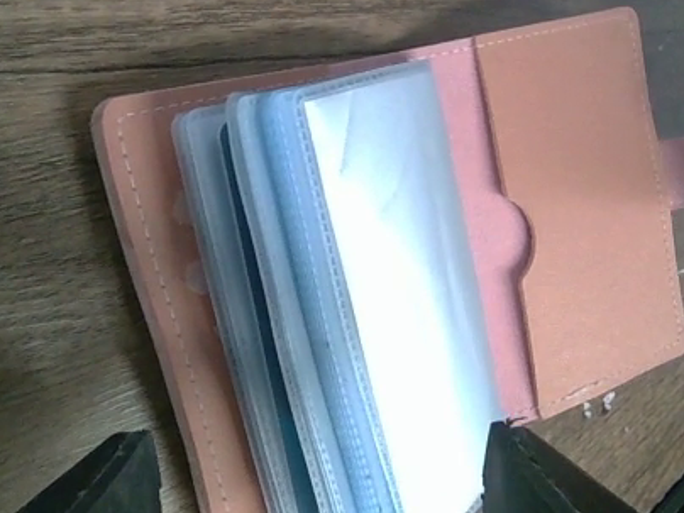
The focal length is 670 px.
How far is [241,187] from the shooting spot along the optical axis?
11.2 centimetres

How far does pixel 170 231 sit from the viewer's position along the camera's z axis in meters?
0.117

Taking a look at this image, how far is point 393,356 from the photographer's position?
129 millimetres

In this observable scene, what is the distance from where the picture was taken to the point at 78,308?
11.3 centimetres

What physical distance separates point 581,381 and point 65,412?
0.137 m

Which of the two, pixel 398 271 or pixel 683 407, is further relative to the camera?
pixel 683 407

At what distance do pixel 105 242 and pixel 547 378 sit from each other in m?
0.123

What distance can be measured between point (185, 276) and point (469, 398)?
7.0cm

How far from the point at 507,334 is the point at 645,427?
0.377 feet

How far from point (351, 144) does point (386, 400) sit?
0.159ft

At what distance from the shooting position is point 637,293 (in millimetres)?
192

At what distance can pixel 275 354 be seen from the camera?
12.1 centimetres

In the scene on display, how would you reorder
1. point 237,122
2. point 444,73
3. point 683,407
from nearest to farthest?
point 237,122 < point 444,73 < point 683,407

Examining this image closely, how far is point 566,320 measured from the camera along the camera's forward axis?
0.182m

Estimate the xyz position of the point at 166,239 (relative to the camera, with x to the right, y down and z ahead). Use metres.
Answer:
(-0.031, -0.003, 0.116)

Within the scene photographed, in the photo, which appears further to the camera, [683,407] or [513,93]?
[683,407]

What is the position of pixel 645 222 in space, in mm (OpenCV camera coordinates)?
(86, -10, 191)

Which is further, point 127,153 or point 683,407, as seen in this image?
point 683,407

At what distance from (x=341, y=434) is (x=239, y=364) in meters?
0.023

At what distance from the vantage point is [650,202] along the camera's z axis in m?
0.191

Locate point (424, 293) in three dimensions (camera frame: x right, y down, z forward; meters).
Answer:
(0.017, 0.008, 0.138)

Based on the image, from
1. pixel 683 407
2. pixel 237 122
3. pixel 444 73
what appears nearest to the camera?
pixel 237 122

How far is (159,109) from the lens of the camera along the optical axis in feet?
0.382
